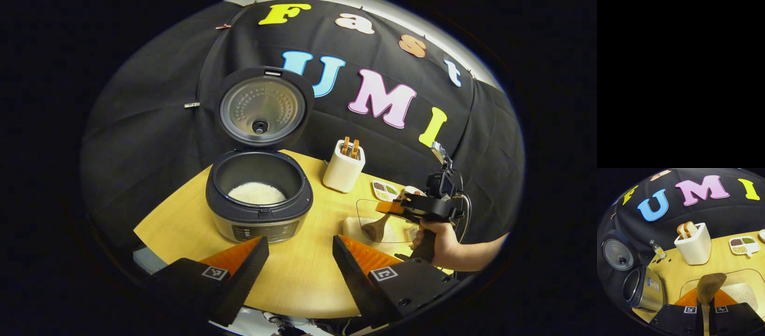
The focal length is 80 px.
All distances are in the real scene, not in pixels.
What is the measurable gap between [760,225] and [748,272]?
637mm

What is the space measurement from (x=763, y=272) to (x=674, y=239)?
26.57 inches

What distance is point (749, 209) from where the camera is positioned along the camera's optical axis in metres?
0.314

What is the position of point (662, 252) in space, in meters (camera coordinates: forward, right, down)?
(0.560, -0.145, 0.004)

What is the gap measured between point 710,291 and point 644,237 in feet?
2.634

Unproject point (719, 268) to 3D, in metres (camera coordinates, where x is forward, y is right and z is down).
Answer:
(0.282, 0.159, 0.079)

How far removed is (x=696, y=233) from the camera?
0.947 ft

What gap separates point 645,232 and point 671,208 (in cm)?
36.4

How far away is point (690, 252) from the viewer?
12.32 inches

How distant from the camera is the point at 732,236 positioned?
407 mm

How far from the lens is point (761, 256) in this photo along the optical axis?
0.584ft

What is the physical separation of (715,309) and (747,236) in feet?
1.577

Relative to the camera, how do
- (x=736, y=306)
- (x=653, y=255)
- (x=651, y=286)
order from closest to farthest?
(x=736, y=306)
(x=651, y=286)
(x=653, y=255)

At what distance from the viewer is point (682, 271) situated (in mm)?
385

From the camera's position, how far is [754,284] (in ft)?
0.420

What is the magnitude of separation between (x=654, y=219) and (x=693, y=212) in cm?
34.2

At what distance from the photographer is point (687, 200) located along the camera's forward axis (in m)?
0.428

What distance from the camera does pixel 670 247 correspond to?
73.1cm

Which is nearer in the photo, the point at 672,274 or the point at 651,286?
the point at 651,286

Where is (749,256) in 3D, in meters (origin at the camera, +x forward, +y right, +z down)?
(0.221, 0.293, 0.023)

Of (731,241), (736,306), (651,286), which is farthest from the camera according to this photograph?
(731,241)

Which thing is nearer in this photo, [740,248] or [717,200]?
[740,248]
